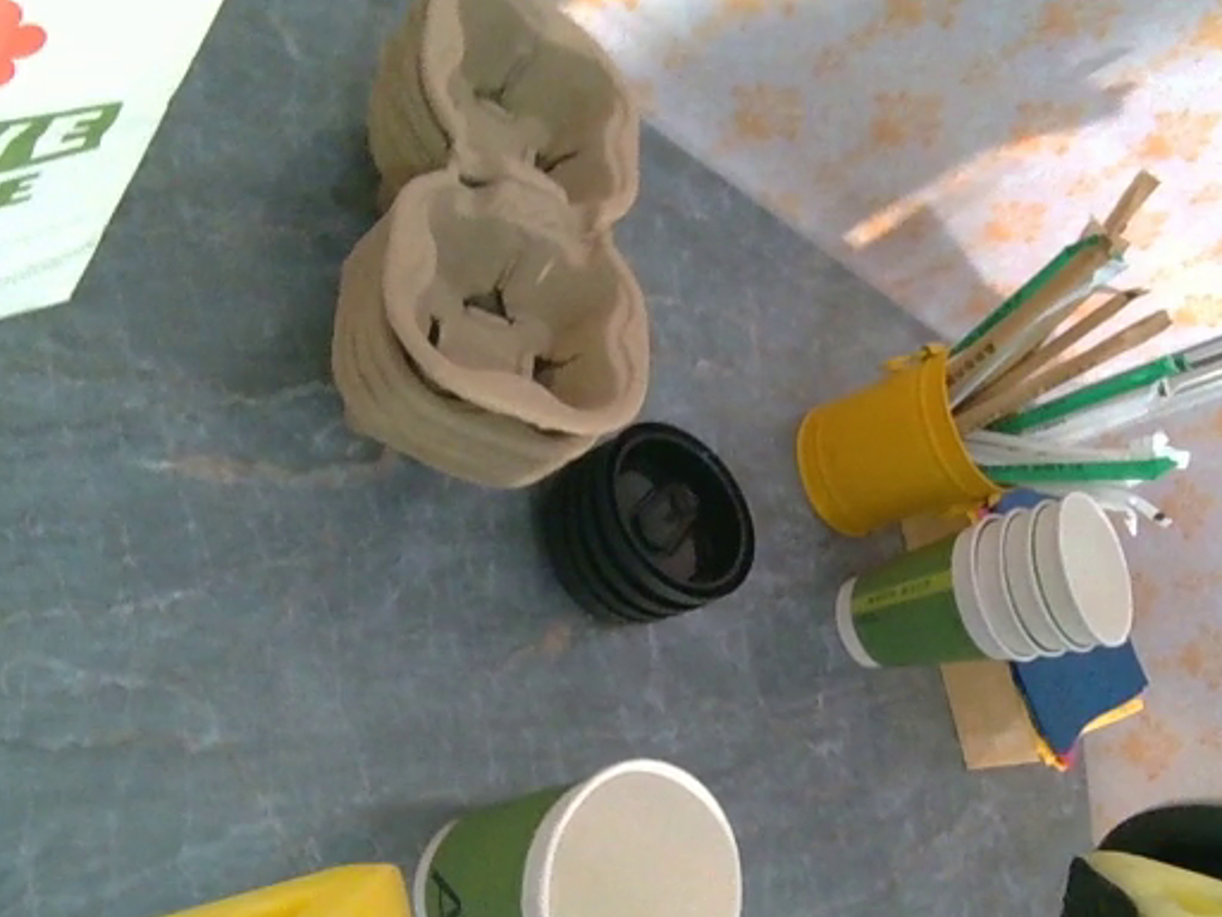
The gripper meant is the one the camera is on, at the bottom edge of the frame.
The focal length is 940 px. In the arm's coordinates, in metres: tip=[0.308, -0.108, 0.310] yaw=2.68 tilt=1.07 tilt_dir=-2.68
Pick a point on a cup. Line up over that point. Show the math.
Cup: pixel (588, 891)
Going straight down, the gripper lands at: (33, 892)
Error right in the picture ≈ 0.164 m
Error up in the picture ≈ -0.002 m
Picture right, in the arm's axes = (cos(yaw), sin(yaw)) = (cos(2.68), sin(2.68)) = (-0.895, 0.445)
Picture up, in the arm's axes = (-sin(yaw), cos(yaw)) = (-0.445, -0.895)
Move = error right × picture right + error up × picture up = 0.164 × (-0.895, 0.445) + (-0.002) × (-0.445, -0.895) = (-0.146, 0.075) m
Goal = tip + move = (0.308, -0.108) + (-0.146, 0.075) = (0.162, -0.033) m
Length of the move = √((-0.146)² + 0.075²) = 0.164 m
Lined up to begin with (within 0.02 m)? 0.164 ≥ 0.02, so no
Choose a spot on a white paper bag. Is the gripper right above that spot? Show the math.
White paper bag: pixel (79, 65)
Going straight down, the gripper lands at: (33, 892)
Error right in the picture ≈ -0.055 m (measured in the arm's xy plane; from this camera angle, the point appears right of the landing spot)
Error up in the picture ≈ 0.174 m
Picture right, in the arm's axes = (cos(yaw), sin(yaw)) = (cos(2.68), sin(2.68)) = (-0.895, 0.445)
Picture up, in the arm's axes = (-sin(yaw), cos(yaw)) = (-0.445, -0.895)
Move = error right × picture right + error up × picture up = -0.055 × (-0.895, 0.445) + 0.174 × (-0.445, -0.895) = (-0.028, -0.180) m
Goal = tip + move = (0.308, -0.108) + (-0.028, -0.180) = (0.280, -0.288) m
Length of the move = √((-0.028)² + (-0.180)²) = 0.182 m
Lined up (within 0.02 m)? 0.182 ≥ 0.02, so no
